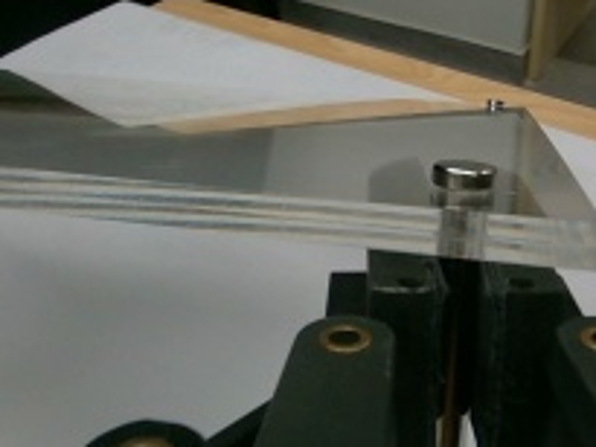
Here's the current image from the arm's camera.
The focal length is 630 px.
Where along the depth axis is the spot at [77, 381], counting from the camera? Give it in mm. 287 millimetres
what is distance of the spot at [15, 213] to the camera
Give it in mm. 377 millimetres
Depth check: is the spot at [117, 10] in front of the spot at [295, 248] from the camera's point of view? no
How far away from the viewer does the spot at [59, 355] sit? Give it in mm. 298 millimetres
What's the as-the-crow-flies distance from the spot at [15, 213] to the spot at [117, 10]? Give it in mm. 256 millimetres
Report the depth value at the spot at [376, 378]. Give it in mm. 65 millimetres
